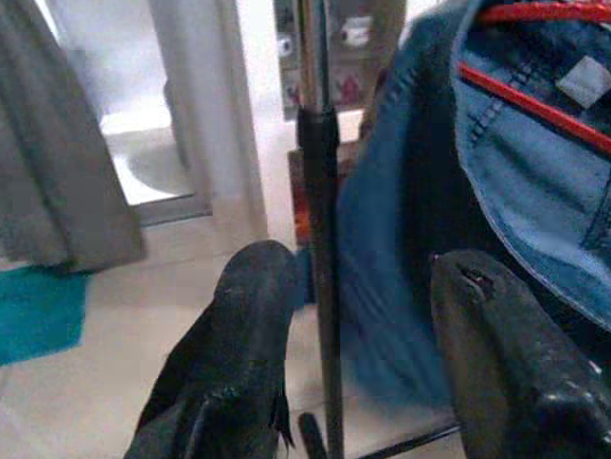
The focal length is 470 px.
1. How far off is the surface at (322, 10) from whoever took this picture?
The depth is 11.1 inches.
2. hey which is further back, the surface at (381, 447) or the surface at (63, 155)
My answer is the surface at (63, 155).
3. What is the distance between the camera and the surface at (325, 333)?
Roughly 19.3 inches.
